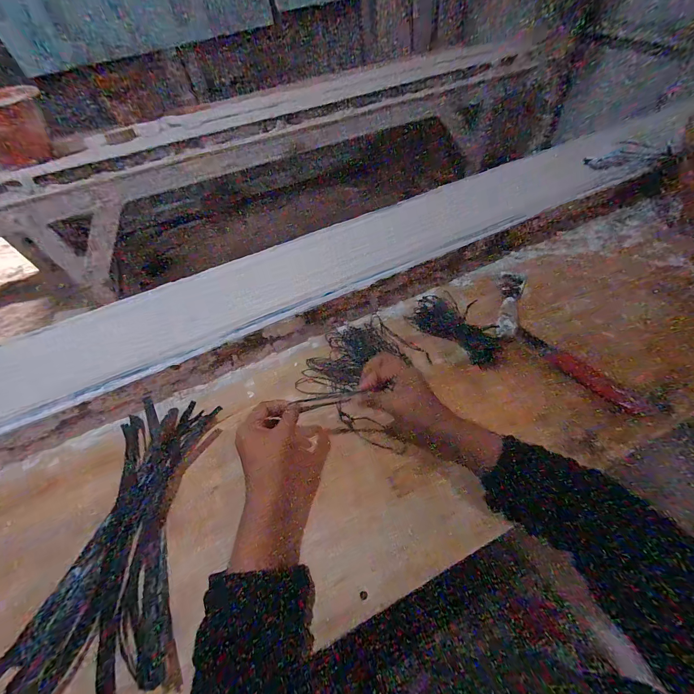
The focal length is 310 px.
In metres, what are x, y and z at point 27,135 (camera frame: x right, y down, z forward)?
(-0.938, -0.620, 0.921)

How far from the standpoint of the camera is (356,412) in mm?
451

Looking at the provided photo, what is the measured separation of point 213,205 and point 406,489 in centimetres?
108.7

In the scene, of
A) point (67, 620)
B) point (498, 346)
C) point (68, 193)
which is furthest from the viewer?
point (68, 193)

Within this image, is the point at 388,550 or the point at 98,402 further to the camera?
the point at 98,402

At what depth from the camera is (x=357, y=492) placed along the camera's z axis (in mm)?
399

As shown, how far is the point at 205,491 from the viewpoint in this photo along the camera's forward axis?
41.0cm

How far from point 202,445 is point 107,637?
202mm

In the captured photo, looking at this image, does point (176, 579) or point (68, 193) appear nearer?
point (176, 579)

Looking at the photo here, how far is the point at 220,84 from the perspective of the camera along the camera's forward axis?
3.384ft

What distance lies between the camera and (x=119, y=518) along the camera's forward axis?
38.3 centimetres

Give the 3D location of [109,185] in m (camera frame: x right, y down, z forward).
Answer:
(-0.768, -0.523, 1.017)

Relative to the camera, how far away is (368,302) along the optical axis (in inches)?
22.67

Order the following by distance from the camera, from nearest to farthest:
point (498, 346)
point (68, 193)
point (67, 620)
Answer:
point (67, 620), point (498, 346), point (68, 193)

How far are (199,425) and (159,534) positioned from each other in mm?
134

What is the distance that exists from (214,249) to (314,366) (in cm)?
80.5

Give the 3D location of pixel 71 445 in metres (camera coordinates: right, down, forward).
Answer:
(-0.412, 0.147, 0.470)

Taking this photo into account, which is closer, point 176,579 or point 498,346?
point 176,579

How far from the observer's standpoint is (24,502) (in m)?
0.436

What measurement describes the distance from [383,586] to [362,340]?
33.0 cm

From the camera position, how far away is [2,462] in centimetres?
43.6

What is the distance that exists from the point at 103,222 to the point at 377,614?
137.0cm

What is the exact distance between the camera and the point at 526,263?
22.99 inches
